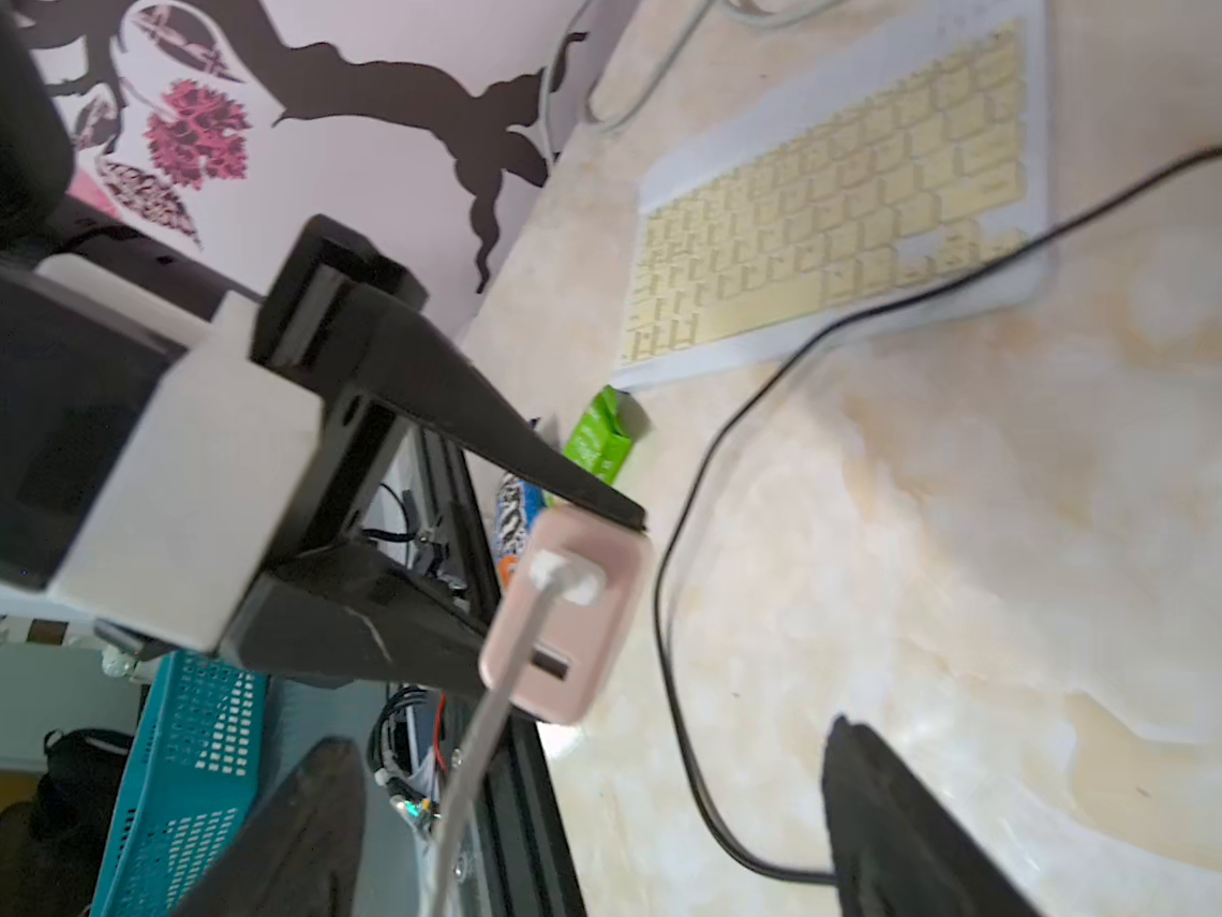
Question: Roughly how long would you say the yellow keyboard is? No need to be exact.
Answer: roughly 0.23 m

